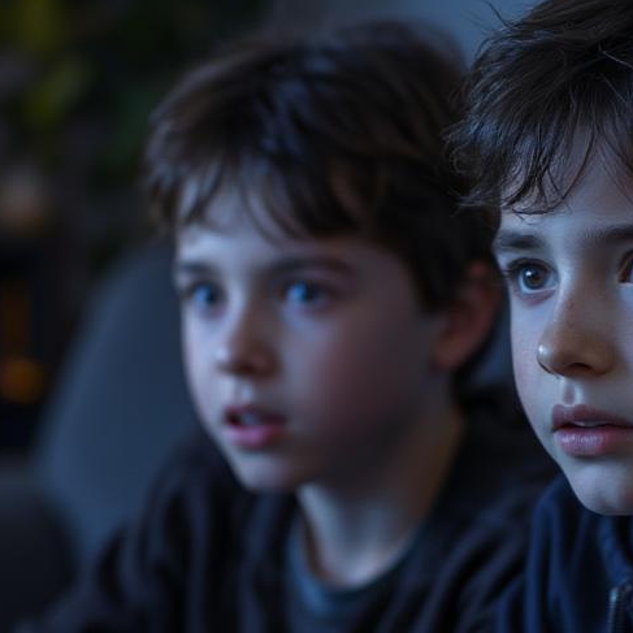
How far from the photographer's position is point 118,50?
11.3 ft

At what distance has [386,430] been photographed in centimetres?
128

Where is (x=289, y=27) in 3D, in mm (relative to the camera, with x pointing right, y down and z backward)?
(-22, -239, -1467)

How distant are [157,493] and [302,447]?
10.8 inches

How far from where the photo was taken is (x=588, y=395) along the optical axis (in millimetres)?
840

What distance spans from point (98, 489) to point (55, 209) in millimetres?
1880

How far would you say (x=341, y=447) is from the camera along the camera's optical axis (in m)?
1.24

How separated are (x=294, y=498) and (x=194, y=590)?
0.36 feet

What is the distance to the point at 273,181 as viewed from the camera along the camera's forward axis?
49.0 inches

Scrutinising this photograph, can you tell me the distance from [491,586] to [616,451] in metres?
0.35

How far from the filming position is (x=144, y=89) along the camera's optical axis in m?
3.36

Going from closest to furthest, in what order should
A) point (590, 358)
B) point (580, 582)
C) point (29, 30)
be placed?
point (590, 358) < point (580, 582) < point (29, 30)

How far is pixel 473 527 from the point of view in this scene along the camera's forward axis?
48.8 inches

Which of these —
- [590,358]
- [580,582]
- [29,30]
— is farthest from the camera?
[29,30]

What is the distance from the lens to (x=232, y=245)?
4.08 ft

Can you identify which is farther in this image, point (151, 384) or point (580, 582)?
point (151, 384)

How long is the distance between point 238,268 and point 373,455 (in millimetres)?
175

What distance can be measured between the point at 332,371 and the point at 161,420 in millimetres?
759

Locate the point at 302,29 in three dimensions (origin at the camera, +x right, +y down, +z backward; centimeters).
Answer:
(-1, -24, -148)

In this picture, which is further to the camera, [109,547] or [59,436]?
[59,436]

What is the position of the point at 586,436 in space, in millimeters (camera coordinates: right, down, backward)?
(133, 59, -846)

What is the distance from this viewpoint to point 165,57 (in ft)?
11.3

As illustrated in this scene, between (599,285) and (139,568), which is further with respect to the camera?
(139,568)
